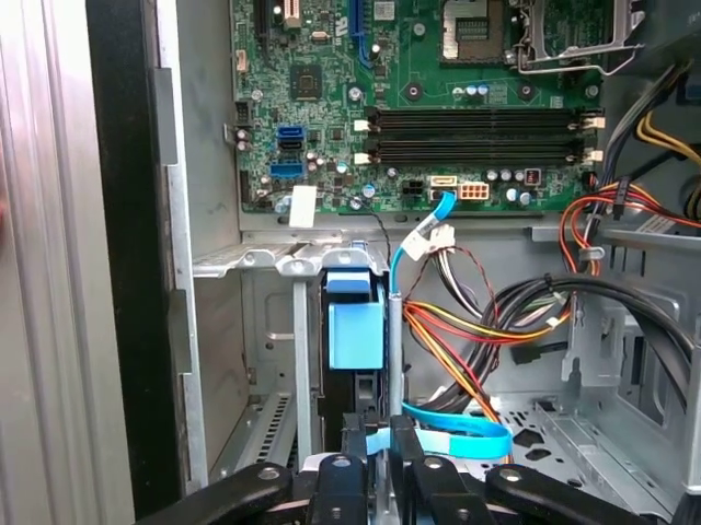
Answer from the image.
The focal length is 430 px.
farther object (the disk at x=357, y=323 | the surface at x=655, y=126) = The surface at x=655, y=126.
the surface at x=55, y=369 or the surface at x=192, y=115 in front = The surface at x=192, y=115.
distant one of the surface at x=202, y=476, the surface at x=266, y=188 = The surface at x=266, y=188.
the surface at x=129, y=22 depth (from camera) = 13.6 centimetres.
